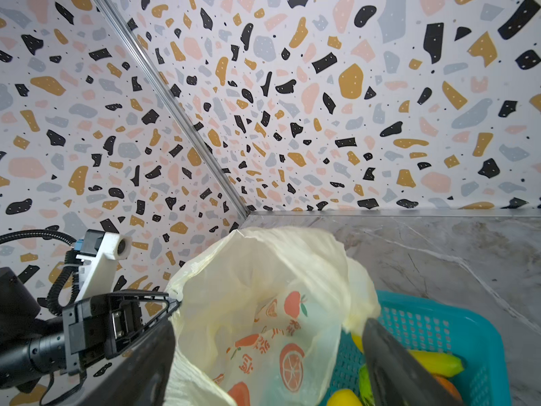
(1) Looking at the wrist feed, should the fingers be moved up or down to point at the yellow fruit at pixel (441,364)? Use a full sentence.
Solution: For the jaws to point directly at the yellow fruit at pixel (441,364), the camera frame direction is down.
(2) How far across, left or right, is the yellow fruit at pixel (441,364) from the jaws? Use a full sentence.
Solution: Measured sideways from the fingers, the position of the yellow fruit at pixel (441,364) is 23.9 cm right.
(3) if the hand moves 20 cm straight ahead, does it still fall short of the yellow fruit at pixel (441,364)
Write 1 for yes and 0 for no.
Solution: 0
